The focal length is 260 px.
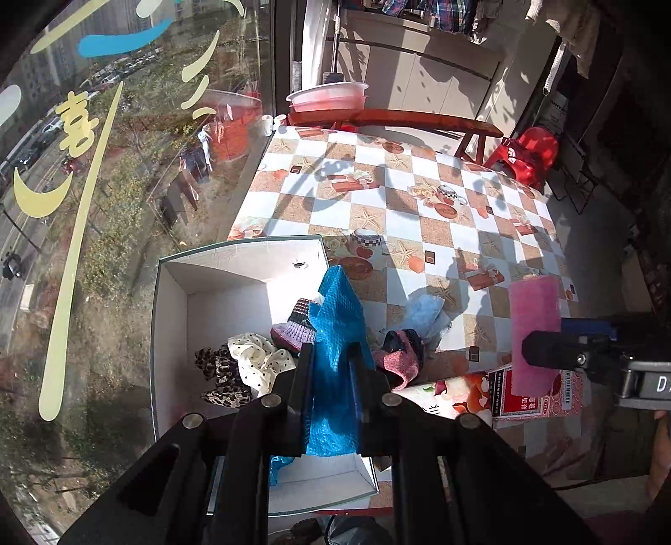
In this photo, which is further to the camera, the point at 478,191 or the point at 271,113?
the point at 271,113

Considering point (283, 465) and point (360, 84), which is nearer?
point (283, 465)

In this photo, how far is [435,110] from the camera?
4.607ft

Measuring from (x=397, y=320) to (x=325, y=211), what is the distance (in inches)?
8.75

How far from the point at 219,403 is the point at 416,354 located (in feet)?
0.723

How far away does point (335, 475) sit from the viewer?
0.250 m

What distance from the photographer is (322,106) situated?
2.907 ft

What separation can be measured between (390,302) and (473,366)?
0.164 m

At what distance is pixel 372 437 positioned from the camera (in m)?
0.069

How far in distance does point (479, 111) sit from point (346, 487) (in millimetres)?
2153

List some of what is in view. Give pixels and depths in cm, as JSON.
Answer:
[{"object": "leopard scrunchie", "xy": [218, 377], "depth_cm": 25.2}, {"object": "checkered table", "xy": [420, 235], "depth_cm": 43.1}, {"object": "open white box", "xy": [176, 294], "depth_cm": 30.2}, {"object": "dotted scrunchie", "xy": [260, 361], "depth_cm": 25.5}, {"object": "light blue cloth", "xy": [424, 310], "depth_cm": 33.0}, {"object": "wooden bench", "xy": [399, 120], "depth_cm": 81.8}]

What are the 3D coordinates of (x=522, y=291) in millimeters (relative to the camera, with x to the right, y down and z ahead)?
(105, 3, 112)

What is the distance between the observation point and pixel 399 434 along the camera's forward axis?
0.063 metres

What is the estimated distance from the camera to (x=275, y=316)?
342 millimetres

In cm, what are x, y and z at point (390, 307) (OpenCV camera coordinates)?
(8.9, 3.1, 36.5)

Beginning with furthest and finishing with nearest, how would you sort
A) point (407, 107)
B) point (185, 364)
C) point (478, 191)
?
point (407, 107) → point (478, 191) → point (185, 364)

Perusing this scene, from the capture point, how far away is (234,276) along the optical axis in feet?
1.095

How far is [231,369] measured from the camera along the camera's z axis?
0.854 ft
